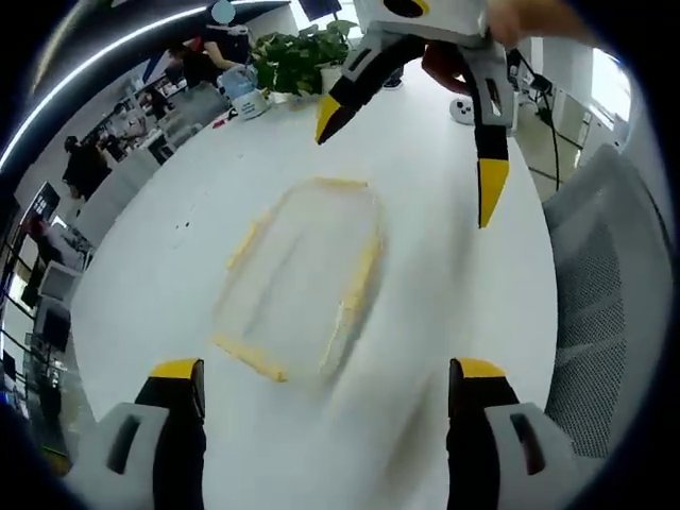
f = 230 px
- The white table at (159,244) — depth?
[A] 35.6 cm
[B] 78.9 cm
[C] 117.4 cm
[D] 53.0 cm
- A
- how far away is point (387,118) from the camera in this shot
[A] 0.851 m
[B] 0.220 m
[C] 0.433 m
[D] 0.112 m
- C
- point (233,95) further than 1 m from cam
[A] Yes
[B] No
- B
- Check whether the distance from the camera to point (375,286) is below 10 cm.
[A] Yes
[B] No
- B
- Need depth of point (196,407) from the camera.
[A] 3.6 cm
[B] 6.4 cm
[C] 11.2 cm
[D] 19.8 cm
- B
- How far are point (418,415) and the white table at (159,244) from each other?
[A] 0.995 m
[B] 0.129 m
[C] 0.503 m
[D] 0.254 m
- C
